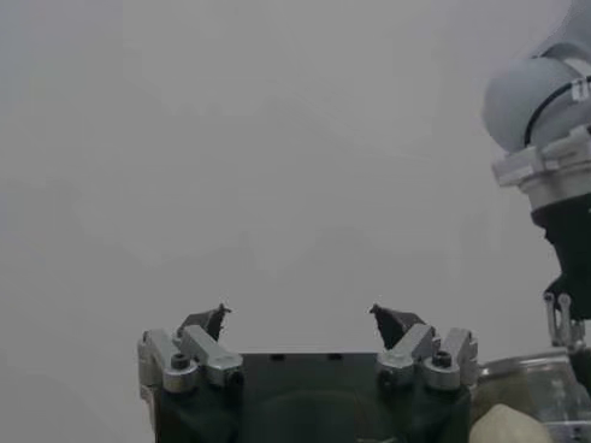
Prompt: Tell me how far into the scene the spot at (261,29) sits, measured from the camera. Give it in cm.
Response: 66.7cm.

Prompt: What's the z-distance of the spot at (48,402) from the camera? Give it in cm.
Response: 61.0cm.

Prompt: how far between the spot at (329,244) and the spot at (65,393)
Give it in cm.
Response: 49.0cm.

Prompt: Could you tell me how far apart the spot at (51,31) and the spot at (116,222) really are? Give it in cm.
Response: 32.9cm.

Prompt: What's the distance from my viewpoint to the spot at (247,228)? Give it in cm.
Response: 66.4cm.

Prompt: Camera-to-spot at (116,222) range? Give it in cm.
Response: 64.2cm.

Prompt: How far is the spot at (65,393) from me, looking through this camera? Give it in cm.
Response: 61.3cm.

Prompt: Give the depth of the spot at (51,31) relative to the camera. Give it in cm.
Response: 62.8cm.

